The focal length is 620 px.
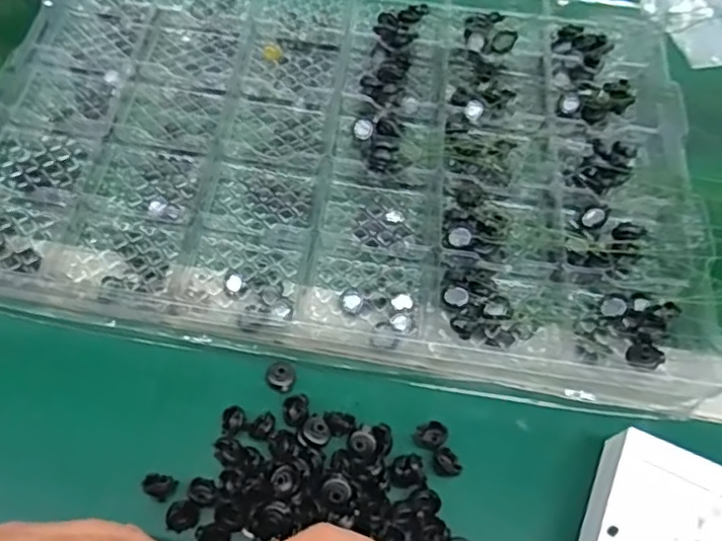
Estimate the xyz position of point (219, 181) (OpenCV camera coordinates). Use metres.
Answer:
(-0.089, -0.055, 0.384)

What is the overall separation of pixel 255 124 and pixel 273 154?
2.8 cm

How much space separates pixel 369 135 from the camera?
0.419 metres

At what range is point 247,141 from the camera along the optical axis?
0.412m

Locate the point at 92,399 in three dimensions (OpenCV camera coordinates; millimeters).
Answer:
(-148, 71, 323)

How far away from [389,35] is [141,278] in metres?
0.261

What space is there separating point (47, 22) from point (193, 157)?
0.515 feet

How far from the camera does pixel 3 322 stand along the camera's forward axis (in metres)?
0.329

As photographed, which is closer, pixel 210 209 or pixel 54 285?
pixel 54 285

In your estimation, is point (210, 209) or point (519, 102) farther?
point (519, 102)

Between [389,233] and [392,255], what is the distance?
0.060 feet

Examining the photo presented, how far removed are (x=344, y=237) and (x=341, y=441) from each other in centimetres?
12.2

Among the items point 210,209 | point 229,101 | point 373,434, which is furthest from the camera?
point 229,101

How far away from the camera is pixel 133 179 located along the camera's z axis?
0.380 m

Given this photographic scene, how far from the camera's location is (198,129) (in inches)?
16.40

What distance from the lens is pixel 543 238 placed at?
0.394 metres

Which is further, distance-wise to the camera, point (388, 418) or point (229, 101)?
point (229, 101)

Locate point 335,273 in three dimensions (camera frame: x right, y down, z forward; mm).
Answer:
(-16, 2, 364)

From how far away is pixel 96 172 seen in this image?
14.86 inches

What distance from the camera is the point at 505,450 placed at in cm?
34.1

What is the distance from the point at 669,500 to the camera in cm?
33.6

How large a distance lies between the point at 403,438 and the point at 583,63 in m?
0.304

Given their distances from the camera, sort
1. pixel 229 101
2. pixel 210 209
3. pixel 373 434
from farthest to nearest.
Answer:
pixel 229 101 > pixel 210 209 > pixel 373 434
